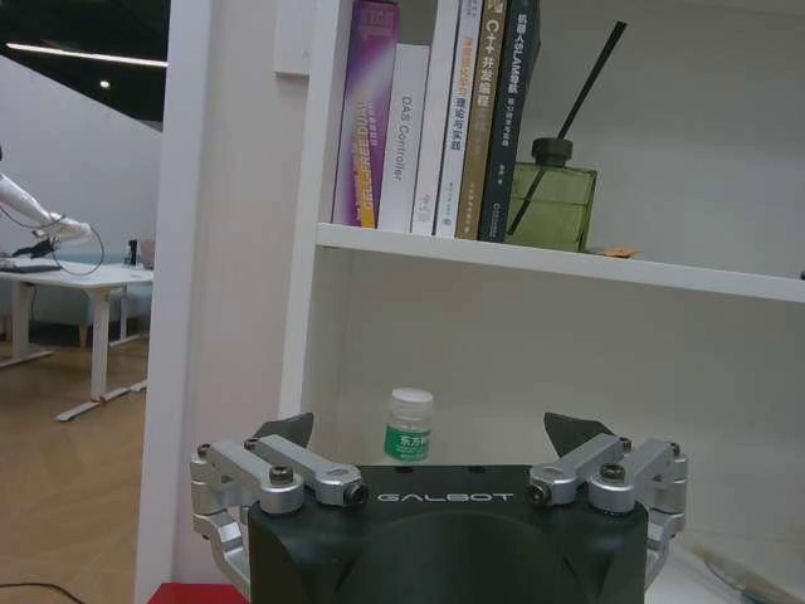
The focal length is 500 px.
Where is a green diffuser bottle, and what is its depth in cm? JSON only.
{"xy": [551, 220], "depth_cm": 50.9}
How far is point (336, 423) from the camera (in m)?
0.660
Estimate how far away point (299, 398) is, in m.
0.417
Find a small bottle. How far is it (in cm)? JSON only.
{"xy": [406, 428], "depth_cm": 43.9}
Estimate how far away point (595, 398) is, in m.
0.658
